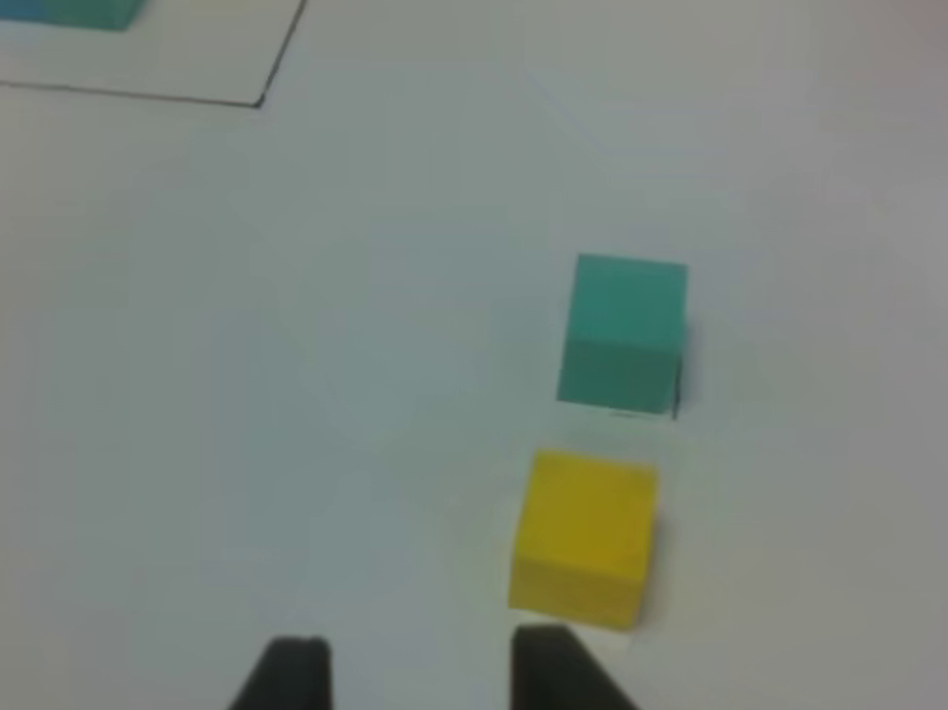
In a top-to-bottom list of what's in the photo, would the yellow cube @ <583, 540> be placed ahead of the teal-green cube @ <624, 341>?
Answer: No.
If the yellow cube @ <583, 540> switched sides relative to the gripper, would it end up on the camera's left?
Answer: Yes.
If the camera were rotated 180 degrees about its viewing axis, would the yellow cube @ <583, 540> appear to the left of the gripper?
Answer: Yes.
